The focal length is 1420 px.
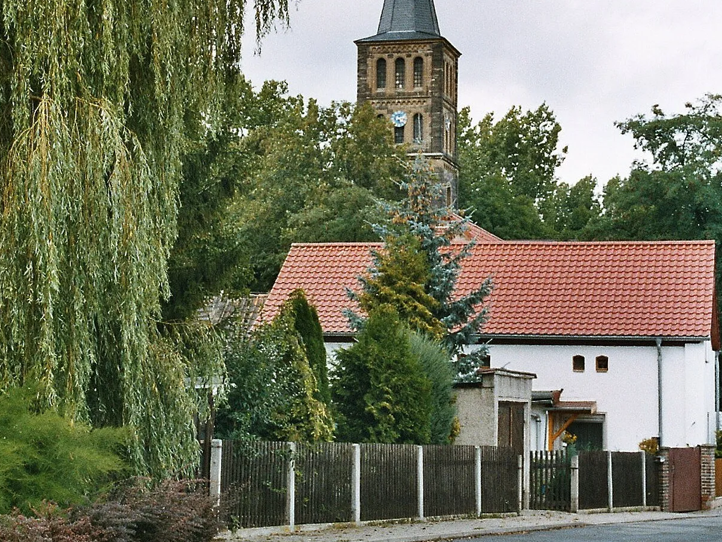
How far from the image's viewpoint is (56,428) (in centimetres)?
1147

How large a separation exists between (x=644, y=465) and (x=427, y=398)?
958 centimetres

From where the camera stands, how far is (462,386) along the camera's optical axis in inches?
1250

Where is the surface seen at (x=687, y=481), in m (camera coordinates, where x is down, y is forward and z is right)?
(5.15, 35.52, 7.97)

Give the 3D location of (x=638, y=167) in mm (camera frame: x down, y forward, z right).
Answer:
(-4534, 62451, 12066)

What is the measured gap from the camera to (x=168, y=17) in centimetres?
1282

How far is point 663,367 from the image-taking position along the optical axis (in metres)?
42.0

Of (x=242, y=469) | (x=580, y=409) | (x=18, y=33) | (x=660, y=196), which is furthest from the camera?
(x=660, y=196)

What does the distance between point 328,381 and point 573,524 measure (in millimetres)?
5212

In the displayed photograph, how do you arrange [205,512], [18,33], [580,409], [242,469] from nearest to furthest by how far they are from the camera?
[18,33]
[205,512]
[242,469]
[580,409]

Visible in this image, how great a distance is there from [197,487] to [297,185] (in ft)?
188

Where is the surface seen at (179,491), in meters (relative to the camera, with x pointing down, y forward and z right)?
(2.19, 14.10, -1.80)

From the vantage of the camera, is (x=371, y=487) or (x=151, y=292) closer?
(x=151, y=292)

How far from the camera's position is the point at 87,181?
464 inches

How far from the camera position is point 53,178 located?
1141cm

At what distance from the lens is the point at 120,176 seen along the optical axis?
12.0 m

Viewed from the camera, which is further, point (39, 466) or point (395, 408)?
point (395, 408)

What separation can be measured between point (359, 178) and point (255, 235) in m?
7.20

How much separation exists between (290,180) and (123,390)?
6084 cm

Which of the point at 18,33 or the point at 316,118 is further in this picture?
the point at 316,118

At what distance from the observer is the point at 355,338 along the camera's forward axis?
28.6 meters

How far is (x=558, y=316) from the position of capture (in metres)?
43.4

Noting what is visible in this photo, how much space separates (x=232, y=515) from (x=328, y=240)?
48.7 m
